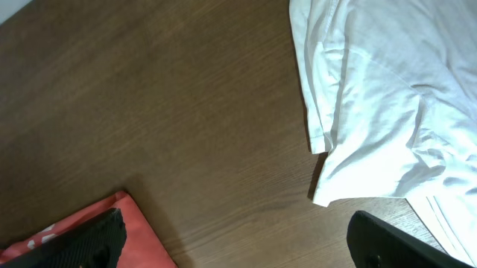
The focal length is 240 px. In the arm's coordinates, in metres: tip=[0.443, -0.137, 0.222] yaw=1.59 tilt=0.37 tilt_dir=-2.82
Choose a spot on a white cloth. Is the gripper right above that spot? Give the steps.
White cloth: at (386, 51)
Spot straight below the gripper: (257, 145)
Offset right in the picture: about 0.152 m
Offset up in the picture: about 0.116 m
Picture right, in the arm's axes = (cos(yaw), sin(yaw)) = (cos(1.59), sin(1.59)) = (-0.019, 1.000)
Picture up, in the arm's axes = (-sin(yaw), cos(yaw)) = (-1.000, -0.019)
Move = offset right * picture right + offset up * picture up = 0.152 * (-0.019, 1.000) + 0.116 * (-1.000, -0.019) = (-0.119, 0.150) m
Target = tip + move = (0.443, -0.137) + (-0.119, 0.150) = (0.324, 0.013) m
Length of the move = sqrt((-0.119)^2 + 0.150^2) = 0.191 m
Lined up (within 0.02 m)? 0.191 >= 0.02, so no
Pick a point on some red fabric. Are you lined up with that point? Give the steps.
Red fabric: at (144, 254)
Spot straight below the gripper: (257, 145)
Offset right in the picture: about -0.165 m
Offset up in the picture: about -0.167 m
Picture right, in the arm's axes = (cos(yaw), sin(yaw)) = (cos(1.59), sin(1.59)) = (-0.019, 1.000)
Picture up, in the arm's axes = (-sin(yaw), cos(yaw)) = (-1.000, -0.019)
Move = offset right * picture right + offset up * picture up = -0.165 * (-0.019, 1.000) + (-0.167) * (-1.000, -0.019) = (0.170, -0.162) m
Target = tip + move = (0.443, -0.137) + (0.170, -0.162) = (0.613, -0.299) m
Length of the move = sqrt(0.170^2 + (-0.162)^2) = 0.235 m
Lined up (within 0.02 m)? 0.235 >= 0.02, so no
